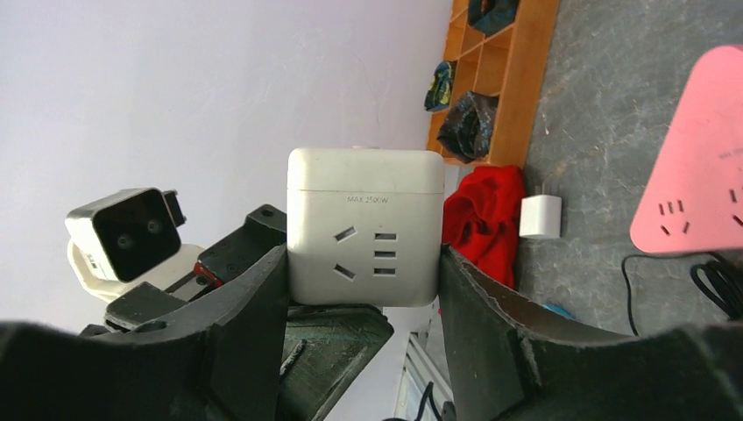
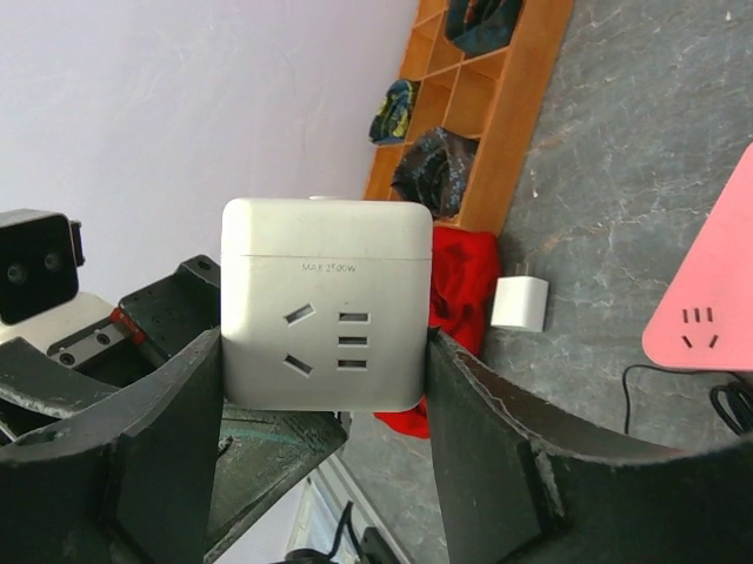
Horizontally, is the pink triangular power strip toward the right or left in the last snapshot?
Right
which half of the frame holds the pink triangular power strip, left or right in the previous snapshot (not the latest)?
Right
